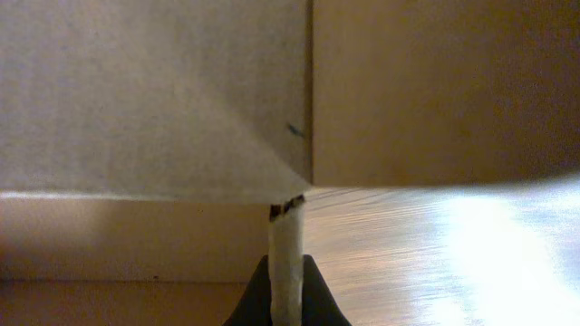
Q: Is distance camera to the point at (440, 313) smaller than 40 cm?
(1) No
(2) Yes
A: (2)
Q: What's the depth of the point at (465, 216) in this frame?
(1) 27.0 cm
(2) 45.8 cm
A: (1)
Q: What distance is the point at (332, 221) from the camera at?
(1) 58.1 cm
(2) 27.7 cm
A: (2)
